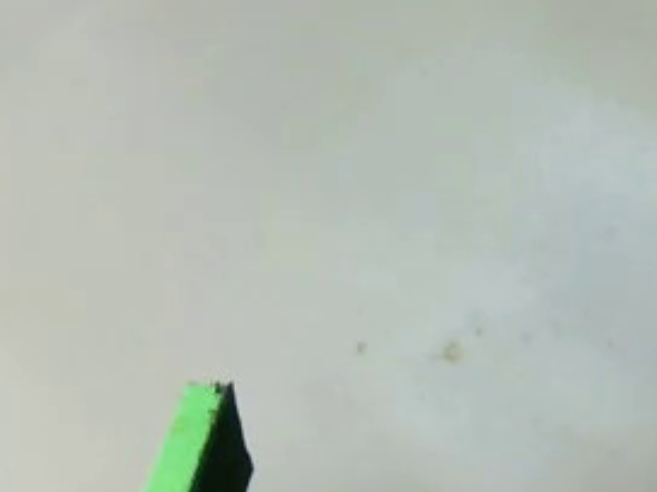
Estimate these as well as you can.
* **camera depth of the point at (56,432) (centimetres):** 27.5
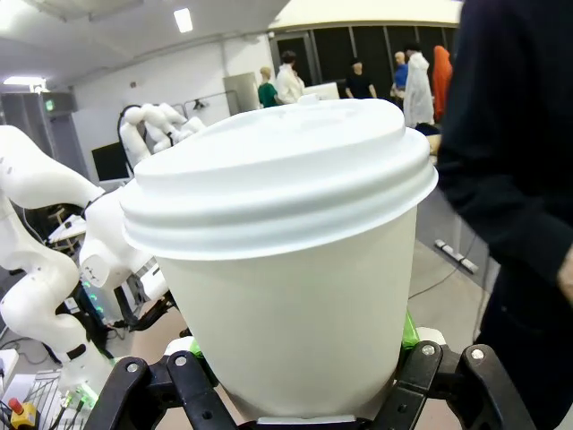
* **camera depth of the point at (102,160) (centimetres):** 271.6
